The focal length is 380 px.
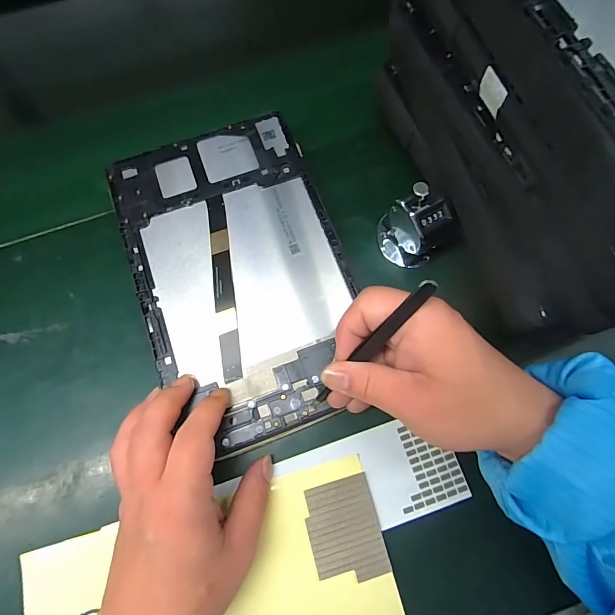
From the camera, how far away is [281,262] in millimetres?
287

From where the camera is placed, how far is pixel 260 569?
0.248 meters

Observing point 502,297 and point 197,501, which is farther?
point 502,297

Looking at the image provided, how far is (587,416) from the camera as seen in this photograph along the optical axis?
176 millimetres

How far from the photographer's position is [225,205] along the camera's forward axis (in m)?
0.299

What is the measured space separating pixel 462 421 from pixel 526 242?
10.8 cm

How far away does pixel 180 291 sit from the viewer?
11.06 inches

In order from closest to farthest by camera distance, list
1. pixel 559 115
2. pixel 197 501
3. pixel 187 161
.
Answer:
pixel 559 115 → pixel 197 501 → pixel 187 161

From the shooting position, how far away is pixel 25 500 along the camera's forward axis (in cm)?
26.6

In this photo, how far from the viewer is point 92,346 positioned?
294mm

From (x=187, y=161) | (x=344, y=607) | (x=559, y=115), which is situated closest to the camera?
(x=559, y=115)

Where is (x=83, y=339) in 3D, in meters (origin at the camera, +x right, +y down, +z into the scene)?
(-0.173, 0.025, 0.296)

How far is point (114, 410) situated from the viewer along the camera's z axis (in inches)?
11.15

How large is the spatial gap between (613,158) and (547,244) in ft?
0.179

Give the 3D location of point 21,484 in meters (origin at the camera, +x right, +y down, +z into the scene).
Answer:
(-0.201, 0.125, 0.269)

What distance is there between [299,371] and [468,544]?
16.4 centimetres

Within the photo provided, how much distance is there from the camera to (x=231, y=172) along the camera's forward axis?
1.005 ft

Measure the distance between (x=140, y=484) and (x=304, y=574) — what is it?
12.2 cm

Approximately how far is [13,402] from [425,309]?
298 millimetres

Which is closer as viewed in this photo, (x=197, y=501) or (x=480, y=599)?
(x=197, y=501)

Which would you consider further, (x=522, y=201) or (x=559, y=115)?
(x=522, y=201)

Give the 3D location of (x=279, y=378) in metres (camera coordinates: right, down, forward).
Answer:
(-0.019, 0.049, 0.260)

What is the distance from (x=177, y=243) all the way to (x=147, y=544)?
7.70 inches
